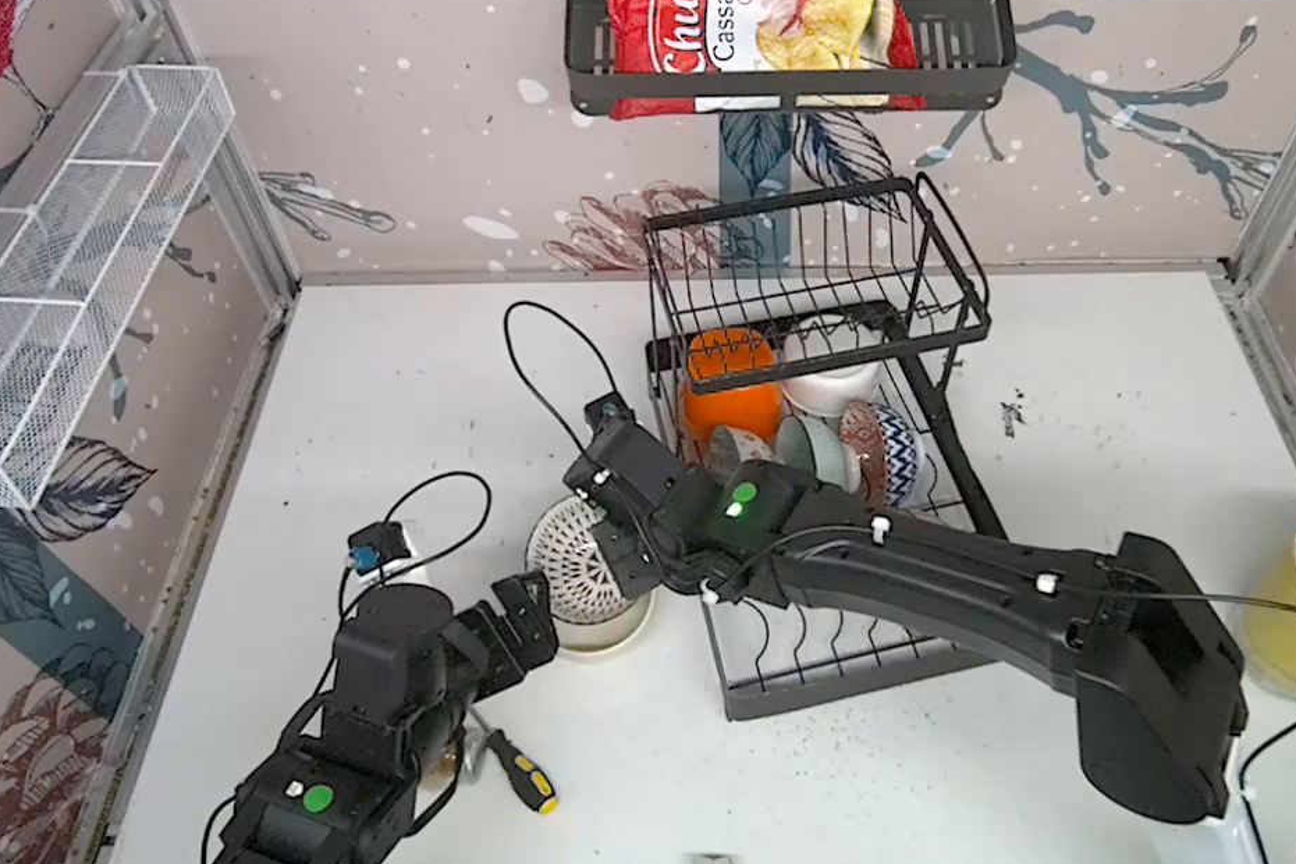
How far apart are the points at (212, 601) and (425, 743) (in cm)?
45.5
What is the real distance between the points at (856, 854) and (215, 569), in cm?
65.4
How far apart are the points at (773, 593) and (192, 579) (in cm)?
72.0
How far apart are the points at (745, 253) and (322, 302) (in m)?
0.519
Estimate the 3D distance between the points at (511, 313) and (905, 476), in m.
0.443
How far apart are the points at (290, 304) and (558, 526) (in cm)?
58.3
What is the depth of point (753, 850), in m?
0.822
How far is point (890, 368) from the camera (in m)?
1.108
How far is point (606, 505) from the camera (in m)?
0.664
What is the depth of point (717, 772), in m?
0.862
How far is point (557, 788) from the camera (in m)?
0.847
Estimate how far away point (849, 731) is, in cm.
88.0
